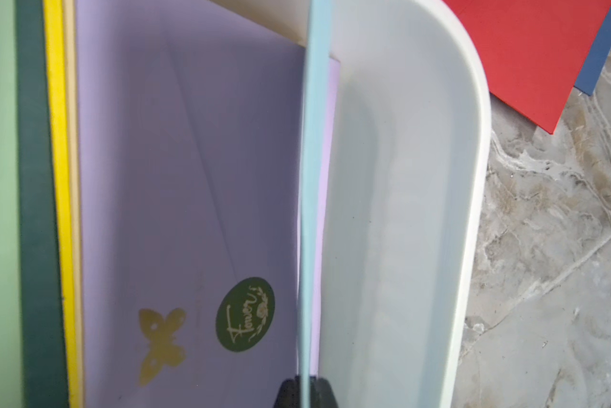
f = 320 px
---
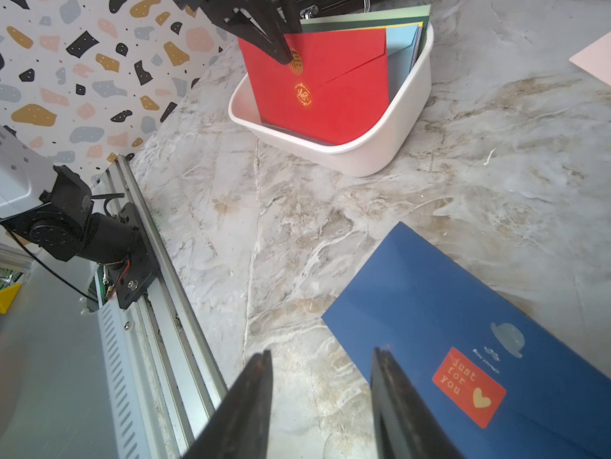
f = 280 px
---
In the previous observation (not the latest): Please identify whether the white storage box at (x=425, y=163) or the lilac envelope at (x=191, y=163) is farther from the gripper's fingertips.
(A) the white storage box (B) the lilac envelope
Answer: (A)
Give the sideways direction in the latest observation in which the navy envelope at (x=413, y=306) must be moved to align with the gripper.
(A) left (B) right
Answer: (A)
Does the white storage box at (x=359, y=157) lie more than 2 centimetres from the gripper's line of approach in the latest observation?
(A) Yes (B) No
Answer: (A)
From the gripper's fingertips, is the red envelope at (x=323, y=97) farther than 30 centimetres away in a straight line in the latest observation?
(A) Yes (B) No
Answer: (B)
